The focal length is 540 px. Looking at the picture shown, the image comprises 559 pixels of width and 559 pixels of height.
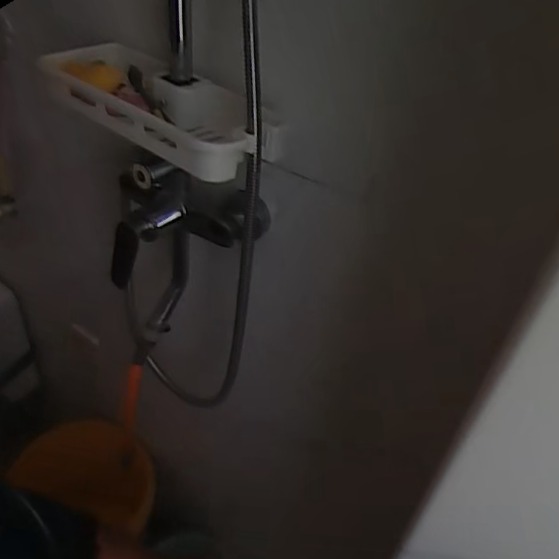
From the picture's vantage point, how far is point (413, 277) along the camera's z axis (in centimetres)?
66.1

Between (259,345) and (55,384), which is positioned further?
(55,384)

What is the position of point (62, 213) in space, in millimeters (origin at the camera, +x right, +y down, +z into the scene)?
(-426, -131, 1056)

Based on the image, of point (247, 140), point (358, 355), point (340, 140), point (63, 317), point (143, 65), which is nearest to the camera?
point (247, 140)

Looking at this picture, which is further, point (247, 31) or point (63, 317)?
point (63, 317)

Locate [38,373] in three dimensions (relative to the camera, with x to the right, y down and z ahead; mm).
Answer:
(-631, 246, 1404)

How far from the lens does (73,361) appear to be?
1339mm

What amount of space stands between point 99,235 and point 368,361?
615 millimetres

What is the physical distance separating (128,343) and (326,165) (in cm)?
83.5

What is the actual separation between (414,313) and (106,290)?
2.409 feet

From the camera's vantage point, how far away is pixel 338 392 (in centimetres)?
80.5

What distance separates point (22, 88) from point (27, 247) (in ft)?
1.321

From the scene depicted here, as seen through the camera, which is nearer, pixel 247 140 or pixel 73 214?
pixel 247 140

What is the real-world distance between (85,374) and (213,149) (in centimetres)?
106.0

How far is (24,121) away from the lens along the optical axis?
35.99 inches

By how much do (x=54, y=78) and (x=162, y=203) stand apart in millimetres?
180

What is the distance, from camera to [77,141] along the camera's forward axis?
893 mm

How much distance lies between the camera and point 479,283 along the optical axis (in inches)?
24.48

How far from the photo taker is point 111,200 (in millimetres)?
981

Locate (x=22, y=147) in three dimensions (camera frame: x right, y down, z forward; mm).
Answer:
(-460, -236, 962)

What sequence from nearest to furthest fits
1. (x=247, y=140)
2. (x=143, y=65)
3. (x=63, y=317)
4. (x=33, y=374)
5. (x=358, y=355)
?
(x=247, y=140) → (x=143, y=65) → (x=358, y=355) → (x=63, y=317) → (x=33, y=374)

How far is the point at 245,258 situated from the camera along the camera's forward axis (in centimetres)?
68.8

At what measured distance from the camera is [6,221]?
112.0cm
